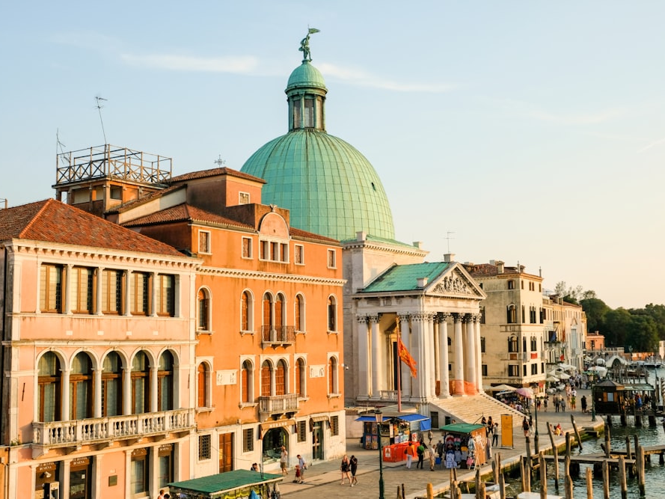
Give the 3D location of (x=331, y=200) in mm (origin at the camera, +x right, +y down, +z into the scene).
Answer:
(-113, -3720, 62254)

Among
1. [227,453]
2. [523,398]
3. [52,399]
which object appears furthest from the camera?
[523,398]

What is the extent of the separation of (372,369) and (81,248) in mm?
34311

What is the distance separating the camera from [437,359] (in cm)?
6158

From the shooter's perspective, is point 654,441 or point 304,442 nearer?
point 304,442

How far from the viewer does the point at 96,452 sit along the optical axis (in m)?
30.8

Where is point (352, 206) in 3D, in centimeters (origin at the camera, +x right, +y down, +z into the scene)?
(156, -329, 6283)

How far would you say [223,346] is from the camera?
38.2 meters

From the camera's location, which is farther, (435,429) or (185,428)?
(435,429)

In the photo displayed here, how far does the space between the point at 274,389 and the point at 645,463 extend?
916 inches

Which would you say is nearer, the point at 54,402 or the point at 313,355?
the point at 54,402

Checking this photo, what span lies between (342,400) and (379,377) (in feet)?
49.8

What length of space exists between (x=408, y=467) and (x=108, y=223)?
20078 mm

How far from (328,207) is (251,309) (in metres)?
23.3

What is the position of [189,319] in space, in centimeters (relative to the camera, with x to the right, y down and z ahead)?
(-626, 308, 3569)

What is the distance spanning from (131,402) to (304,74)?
40.0m

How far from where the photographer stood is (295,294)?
43.1 m

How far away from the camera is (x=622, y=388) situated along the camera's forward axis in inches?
2594

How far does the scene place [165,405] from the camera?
34727 millimetres

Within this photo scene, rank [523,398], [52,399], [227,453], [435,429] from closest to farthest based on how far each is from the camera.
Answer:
[52,399]
[227,453]
[435,429]
[523,398]

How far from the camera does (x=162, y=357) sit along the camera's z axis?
34697 millimetres

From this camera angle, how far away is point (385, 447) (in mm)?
44411

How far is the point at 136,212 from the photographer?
39.4m
